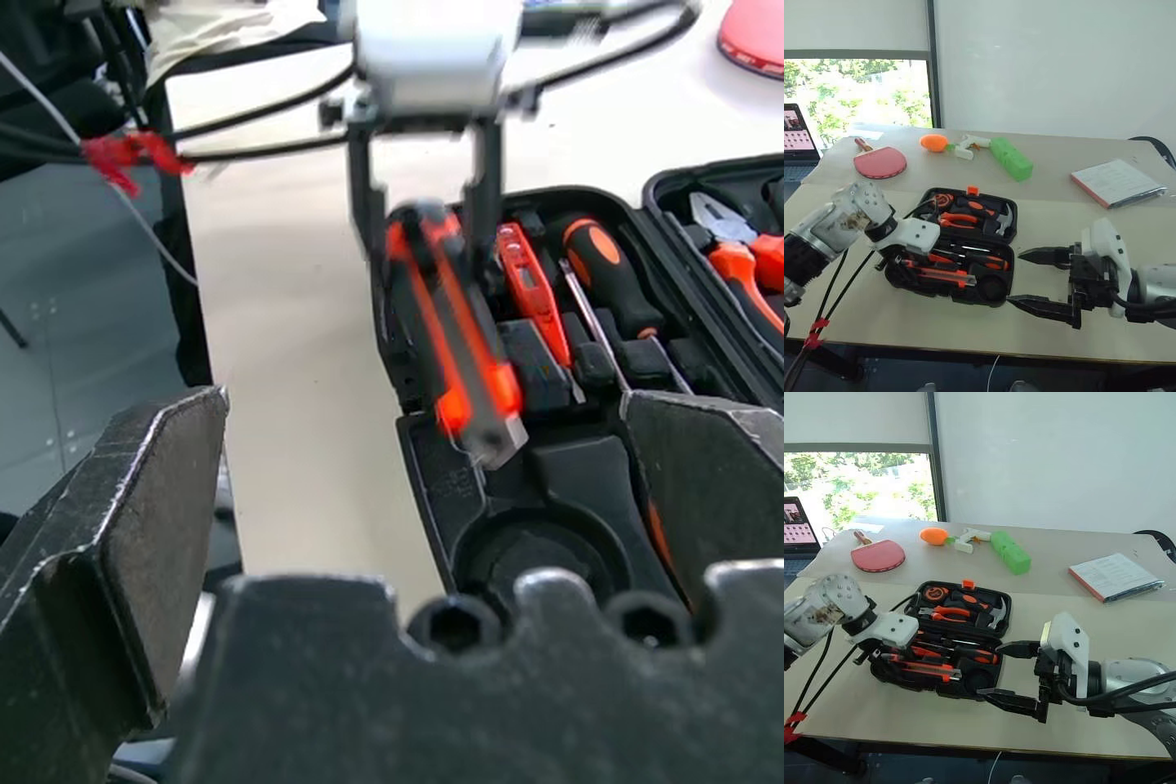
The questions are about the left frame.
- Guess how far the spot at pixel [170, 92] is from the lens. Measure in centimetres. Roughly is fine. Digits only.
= 51
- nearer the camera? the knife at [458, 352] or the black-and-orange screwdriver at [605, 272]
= knife
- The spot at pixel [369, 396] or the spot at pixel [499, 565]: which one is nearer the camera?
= spot at pixel [499, 565]
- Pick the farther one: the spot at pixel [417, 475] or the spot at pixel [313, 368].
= spot at pixel [313, 368]
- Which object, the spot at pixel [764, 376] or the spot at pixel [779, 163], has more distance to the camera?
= spot at pixel [779, 163]
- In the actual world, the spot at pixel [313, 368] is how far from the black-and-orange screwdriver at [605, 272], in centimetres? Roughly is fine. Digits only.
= 14
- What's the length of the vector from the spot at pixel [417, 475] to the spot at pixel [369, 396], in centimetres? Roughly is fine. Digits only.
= 6
